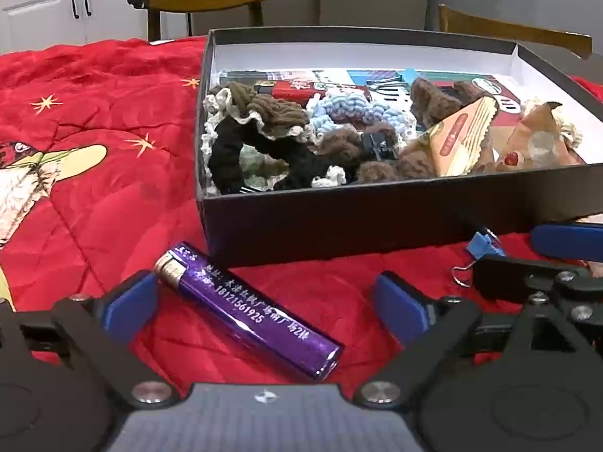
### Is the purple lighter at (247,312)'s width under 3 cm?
yes

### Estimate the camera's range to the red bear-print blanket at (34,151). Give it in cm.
approx. 24 cm

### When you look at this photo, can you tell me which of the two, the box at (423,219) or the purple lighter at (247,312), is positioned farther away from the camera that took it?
the box

